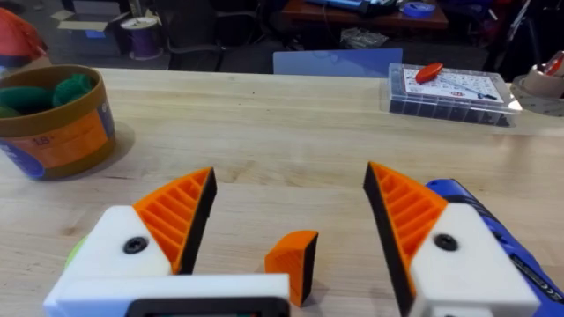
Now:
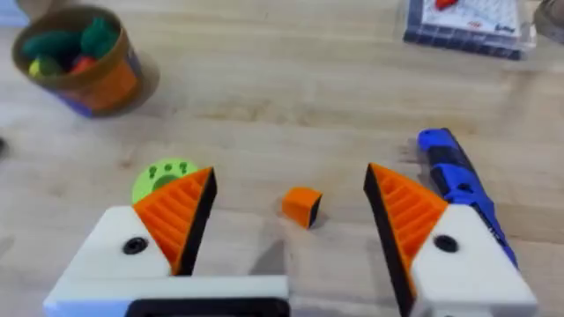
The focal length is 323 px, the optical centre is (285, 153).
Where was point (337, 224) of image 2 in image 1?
[340, 297]
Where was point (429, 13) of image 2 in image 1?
[411, 85]
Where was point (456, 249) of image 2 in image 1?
on the gripper
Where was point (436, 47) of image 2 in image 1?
[423, 117]
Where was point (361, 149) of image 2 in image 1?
[360, 208]
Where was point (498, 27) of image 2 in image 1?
[480, 96]
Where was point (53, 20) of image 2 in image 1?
[28, 78]
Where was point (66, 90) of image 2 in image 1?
[18, 136]
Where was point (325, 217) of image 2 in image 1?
[323, 287]
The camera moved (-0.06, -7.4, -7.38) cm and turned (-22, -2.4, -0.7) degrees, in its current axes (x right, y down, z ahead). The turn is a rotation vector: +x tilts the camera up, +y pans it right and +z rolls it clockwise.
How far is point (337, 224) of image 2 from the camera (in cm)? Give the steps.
Same point in image 1: (340, 297)
Lens distortion: small
Corrected for the turn = (340, 297) rotated by (22, 2.4, 0.7) degrees = (348, 166)
Parallax in y = 166 - 224 = -58 px
Pixels from centre = 166 - 153 = 13 px
Depth = (focal length · move down - pixels from centre · move ahead) / parallax = (323 · (-7.4) - 13 · (-7.38)) / (-58) = (-2390.2 - (-95.94)) / (-58) = -2294.26 / (-58) = 39.6 cm
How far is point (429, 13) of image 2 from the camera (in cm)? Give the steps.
Same point in image 1: (411, 85)
Lens distortion: small
Corrected for the turn = (411, 85) rotated by (22, 2.4, 0.7) degrees = (453, -65)
Parallax in y = -65 - 13 = -78 px
Pixels from centre = -65 - 153 = -218 px
Depth = (focal length · move down - pixels from centre · move ahead) / parallax = (323 · (-7.4) - (-218) · (-7.38)) / (-78) = (-2390.2 - 1608.84) / (-78) = -3999.04 / (-78) = 51.3 cm
